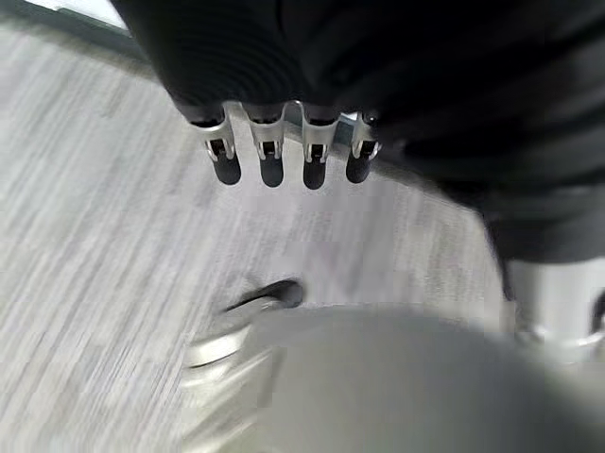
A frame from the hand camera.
(1) which of the point at (442, 376) and the point at (265, 78) does the camera see from farther away
A. the point at (265, 78)
B. the point at (442, 376)
Solution: B
(2) I'd like to know how much farther the point at (544, 392) is than the point at (319, 90) from where the camera is.
A. 54 mm
B. 30 mm
Solution: A
(3) Which is at a greater distance from the camera, the point at (341, 34) or the point at (287, 411)?
A. the point at (341, 34)
B. the point at (287, 411)
Solution: B
(4) Give me the range from the camera to the point at (296, 41).
A. 40 mm
B. 61 mm
Solution: B
